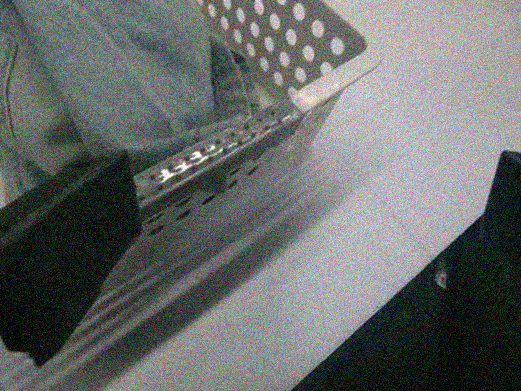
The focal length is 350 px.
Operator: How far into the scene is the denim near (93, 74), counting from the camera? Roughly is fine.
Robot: Roughly 136 millimetres
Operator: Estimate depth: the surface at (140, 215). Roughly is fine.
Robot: Roughly 107 millimetres
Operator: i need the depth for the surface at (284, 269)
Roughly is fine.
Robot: Roughly 194 millimetres
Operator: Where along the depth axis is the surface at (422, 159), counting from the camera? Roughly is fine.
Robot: Roughly 244 millimetres
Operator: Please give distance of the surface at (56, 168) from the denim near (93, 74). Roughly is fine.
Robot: Roughly 46 millimetres
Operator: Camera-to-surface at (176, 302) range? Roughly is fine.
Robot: Roughly 179 millimetres
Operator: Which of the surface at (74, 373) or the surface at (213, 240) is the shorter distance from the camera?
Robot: The surface at (74, 373)
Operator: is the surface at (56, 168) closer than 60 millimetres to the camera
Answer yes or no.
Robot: No
